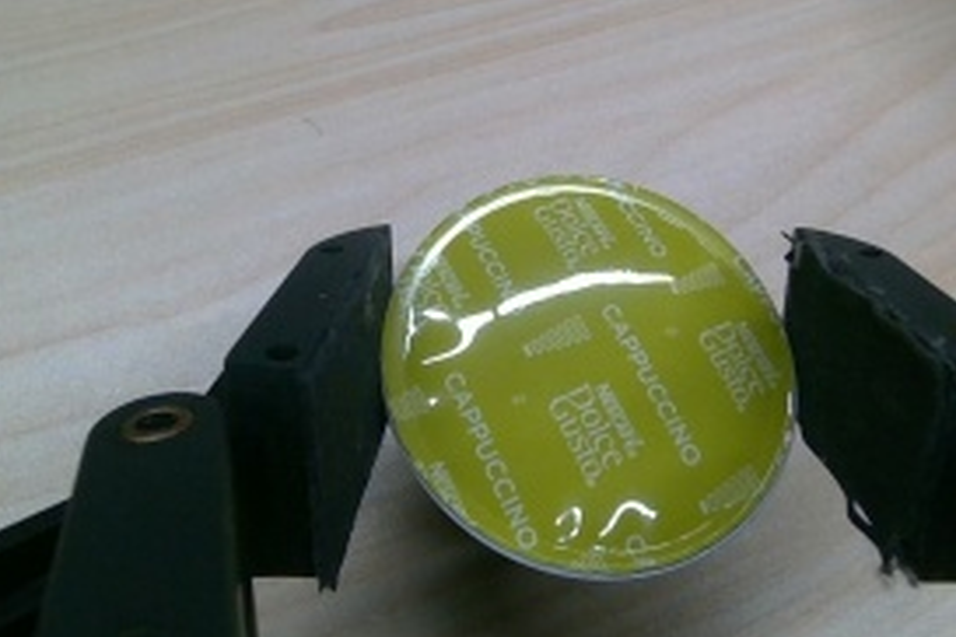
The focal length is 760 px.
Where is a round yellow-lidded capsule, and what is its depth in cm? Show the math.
Position in the image: (590, 362)
Opposite edges: (386, 378), (793, 378)
Size in the image = 793 - 386 = 407 px
Physical size: about 4.5 cm
Distance = focal length * physical size / size in the image = 760 * 4.5 / 407 = 8.4 cm
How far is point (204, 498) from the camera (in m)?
0.057
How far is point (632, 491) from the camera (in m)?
0.077
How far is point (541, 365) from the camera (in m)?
0.081
